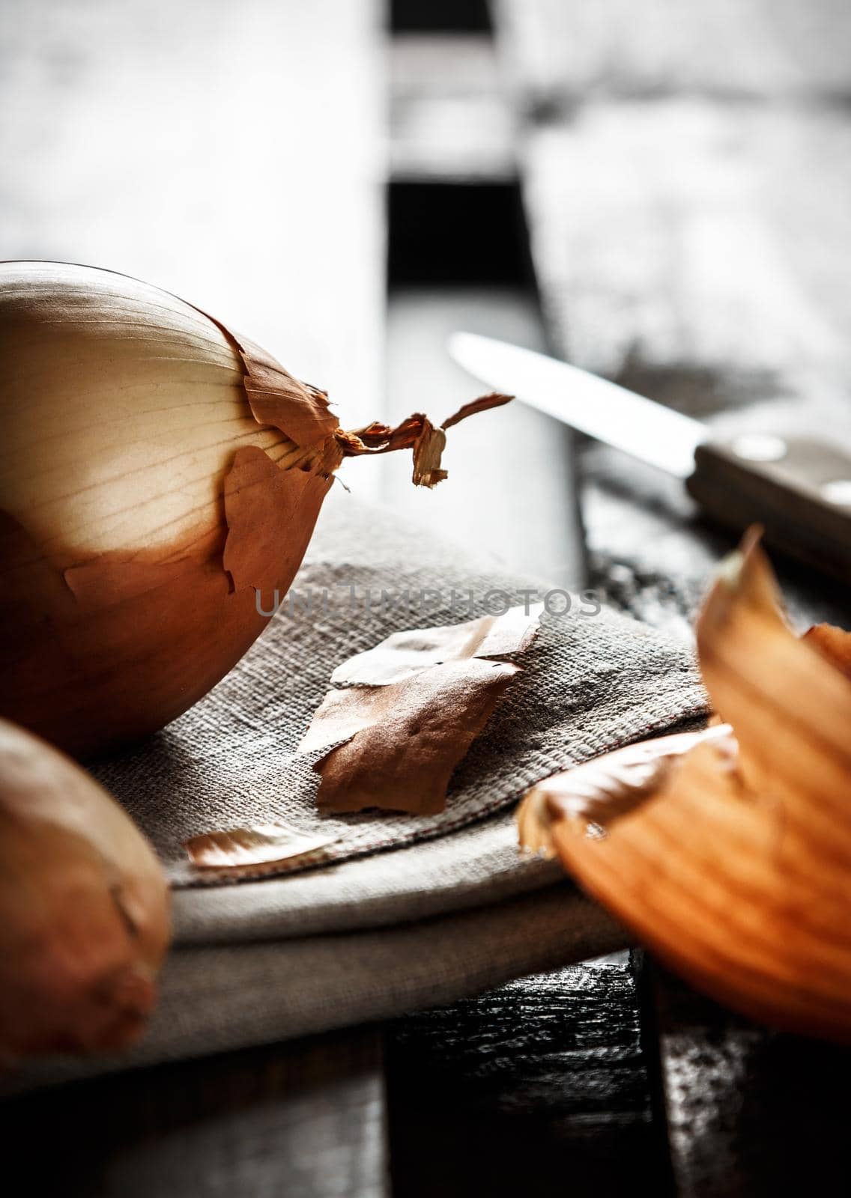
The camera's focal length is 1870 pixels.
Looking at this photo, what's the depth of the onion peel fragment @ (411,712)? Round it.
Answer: Looks like 0.28 meters.
